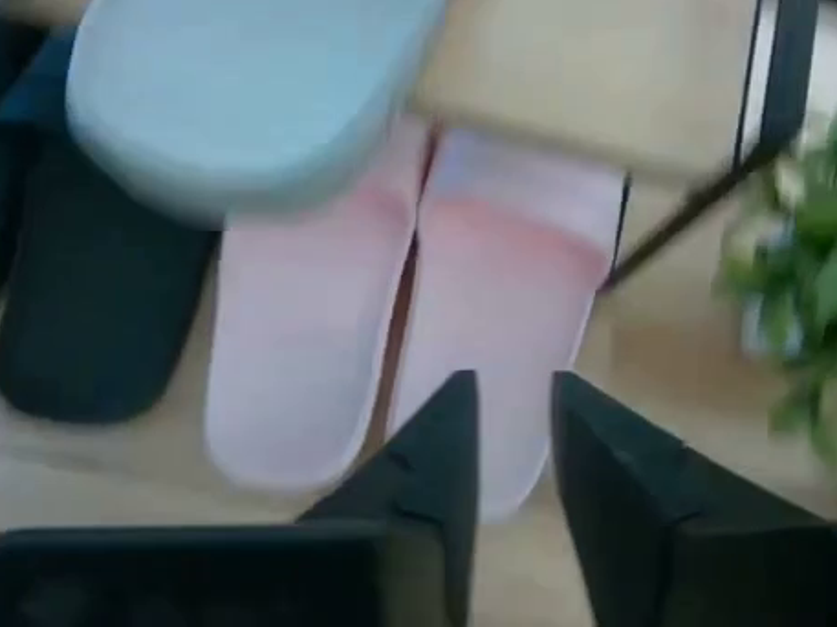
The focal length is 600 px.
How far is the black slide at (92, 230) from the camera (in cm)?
27.9
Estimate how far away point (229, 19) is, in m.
0.163
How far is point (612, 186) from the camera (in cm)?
30.4
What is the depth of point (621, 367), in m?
0.323
